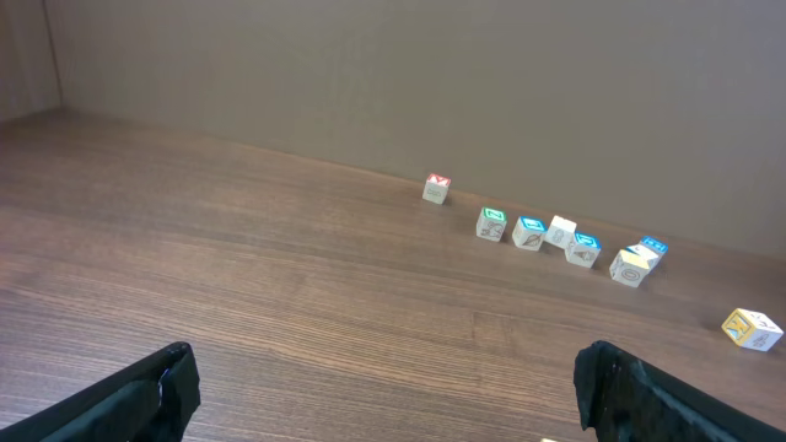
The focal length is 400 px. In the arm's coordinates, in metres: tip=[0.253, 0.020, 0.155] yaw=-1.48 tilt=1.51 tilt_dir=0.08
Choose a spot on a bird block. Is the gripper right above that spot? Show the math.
Bird block: at (493, 221)
Going straight down, the gripper lands: below the image
Offset right in the image: about 0.155 m
Offset up in the image: about 0.369 m
Image right, in the arm's axes = (cos(yaw), sin(yaw)) = (cos(-1.48), sin(-1.48)) = (0.091, -0.996)
Image up, in the arm's axes = (-sin(yaw), cos(yaw)) = (0.996, 0.091)
Move = offset right * image right + offset up * image up = 0.155 * (0.091, -0.996) + 0.369 * (0.996, 0.091) = (0.382, -0.121) m
New position = tip + move = (0.253, 0.020) + (0.382, -0.121) = (0.635, -0.101) m
Distance to move = sqrt(0.382^2 + (-0.121)^2) = 0.401 m
Lined up (within 0.02 m)? 0.401 >= 0.02, so no
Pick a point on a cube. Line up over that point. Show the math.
Cube: at (531, 227)
Going straight down, the gripper lands: below the image
Offset right in the image: about 0.203 m
Offset up in the image: about 0.364 m
Image right, in the arm's axes = (cos(yaw), sin(yaw)) = (cos(-1.48), sin(-1.48)) = (0.091, -0.996)
Image up, in the arm's axes = (-sin(yaw), cos(yaw)) = (0.996, 0.091)
Move = offset right * image right + offset up * image up = 0.203 * (0.091, -0.996) + 0.364 * (0.996, 0.091) = (0.381, -0.169) m
New position = tip + move = (0.253, 0.020) + (0.381, -0.169) = (0.634, -0.149) m
Distance to move = sqrt(0.381^2 + (-0.169)^2) = 0.417 m
Already lined up (within 0.02 m)? 0.417 >= 0.02, so no
